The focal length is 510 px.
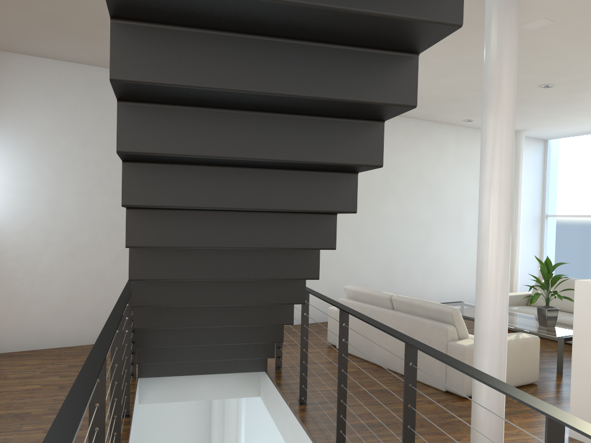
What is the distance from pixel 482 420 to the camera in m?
2.38

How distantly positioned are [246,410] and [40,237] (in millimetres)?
2572

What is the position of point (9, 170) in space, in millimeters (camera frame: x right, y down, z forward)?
(-2287, -516, 4091)

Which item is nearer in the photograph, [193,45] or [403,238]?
[193,45]

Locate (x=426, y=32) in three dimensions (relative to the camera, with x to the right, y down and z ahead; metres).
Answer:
(0.37, -0.56, 1.42)

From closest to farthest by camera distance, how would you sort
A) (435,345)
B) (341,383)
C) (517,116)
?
(341,383)
(435,345)
(517,116)

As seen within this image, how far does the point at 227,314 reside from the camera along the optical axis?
297cm

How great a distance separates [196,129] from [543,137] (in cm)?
697

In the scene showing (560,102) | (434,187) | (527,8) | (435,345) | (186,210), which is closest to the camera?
(186,210)

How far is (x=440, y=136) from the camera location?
651 centimetres

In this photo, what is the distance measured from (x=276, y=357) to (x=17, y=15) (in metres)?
2.91

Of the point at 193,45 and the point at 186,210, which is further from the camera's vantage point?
the point at 186,210

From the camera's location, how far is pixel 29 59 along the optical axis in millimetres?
4131

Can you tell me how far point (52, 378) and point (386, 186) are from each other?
4086 millimetres

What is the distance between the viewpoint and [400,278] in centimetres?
625

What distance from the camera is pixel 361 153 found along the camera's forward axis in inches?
72.4

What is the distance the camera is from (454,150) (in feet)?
21.8

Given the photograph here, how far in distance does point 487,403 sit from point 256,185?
1.47 metres

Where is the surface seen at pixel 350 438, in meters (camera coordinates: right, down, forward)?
(0.28, 1.06, 2.66)

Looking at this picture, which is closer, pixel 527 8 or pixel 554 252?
pixel 527 8

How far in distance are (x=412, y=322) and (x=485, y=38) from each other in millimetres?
2023

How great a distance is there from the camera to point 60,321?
4.32 m

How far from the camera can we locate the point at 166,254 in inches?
94.3
